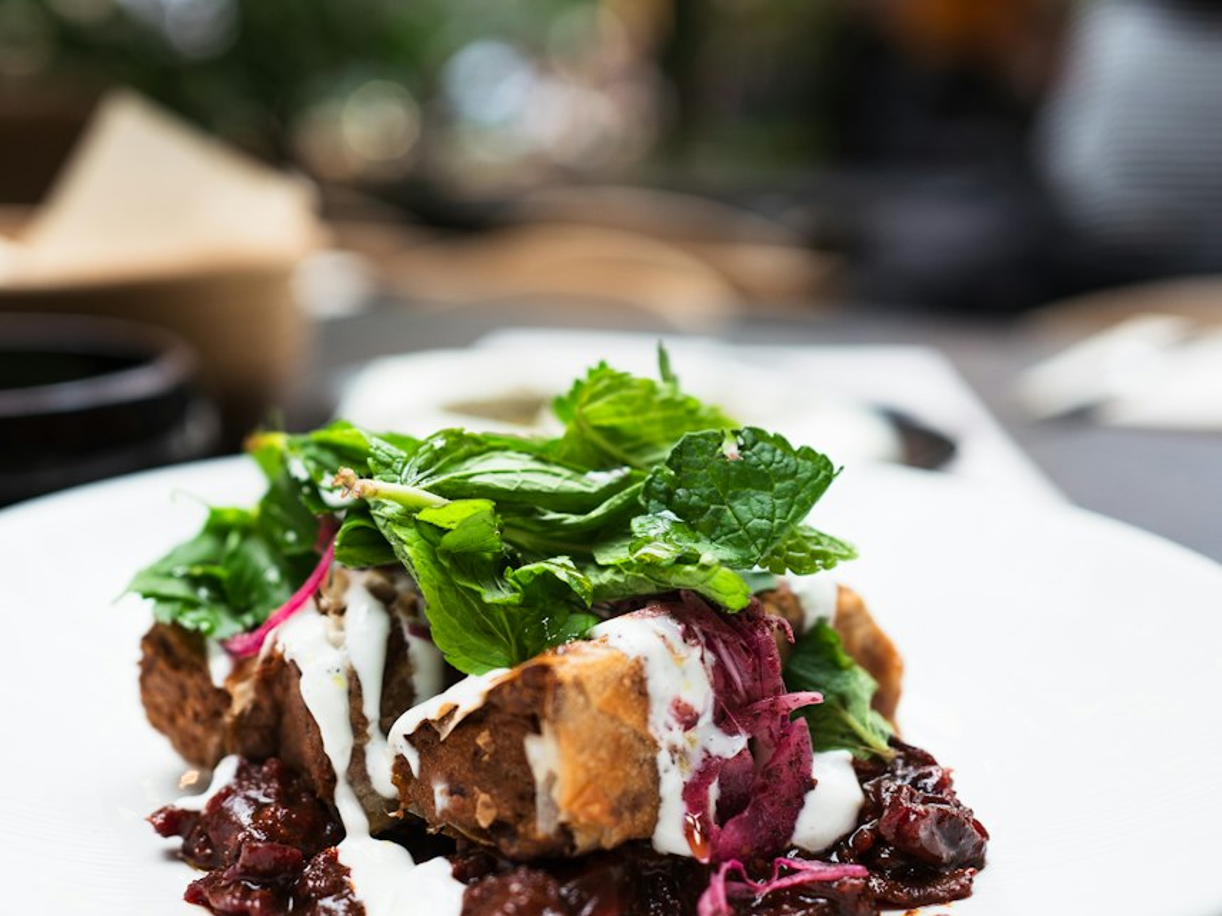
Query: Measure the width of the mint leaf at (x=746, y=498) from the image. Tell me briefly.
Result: 0.9 in
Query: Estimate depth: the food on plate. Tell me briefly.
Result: 15.8 in, roughly.
